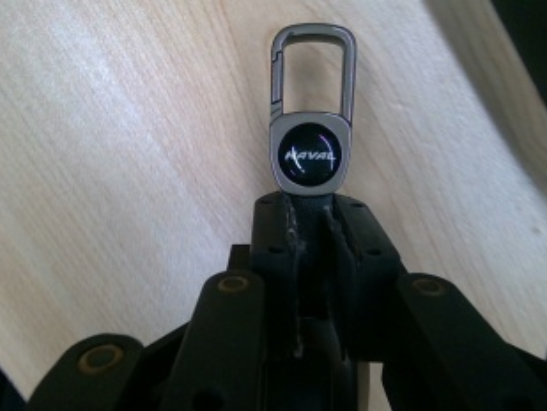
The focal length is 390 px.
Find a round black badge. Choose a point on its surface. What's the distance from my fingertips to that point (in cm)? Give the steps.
Where the fingertips would meet: pixel (305, 234), depth: about 11.2 cm
Round black badge: pixel (308, 147), depth: about 8.7 cm
Ahead = object depth - fingertip depth = 8.7 - 11.2 = -2.5 cm
Right of the fingertips: about -0.1 cm
Down from the fingertips: about -2.1 cm
Straight-line distance = sqrt(ahead^2 + right^2 + down^2) = sqrt((-2.5)^2 + (-0.1)^2 + (-2.1)^2) = 3.3 cm
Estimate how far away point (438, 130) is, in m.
0.116
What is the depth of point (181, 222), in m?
0.123
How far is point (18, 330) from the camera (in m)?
0.131
